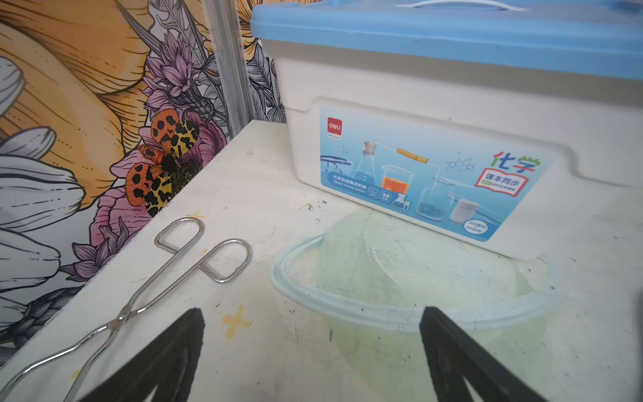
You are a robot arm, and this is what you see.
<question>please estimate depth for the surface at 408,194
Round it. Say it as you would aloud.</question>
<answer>twenty-two centimetres</answer>
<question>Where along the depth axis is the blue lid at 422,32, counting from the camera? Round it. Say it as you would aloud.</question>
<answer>thirteen centimetres</answer>
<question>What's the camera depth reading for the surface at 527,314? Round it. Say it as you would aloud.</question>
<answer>eighteen centimetres</answer>
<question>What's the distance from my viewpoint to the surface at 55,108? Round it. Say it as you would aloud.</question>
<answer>twenty-one centimetres</answer>
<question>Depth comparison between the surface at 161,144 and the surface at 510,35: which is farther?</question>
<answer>the surface at 161,144</answer>
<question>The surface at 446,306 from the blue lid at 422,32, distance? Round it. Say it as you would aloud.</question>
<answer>nineteen centimetres</answer>
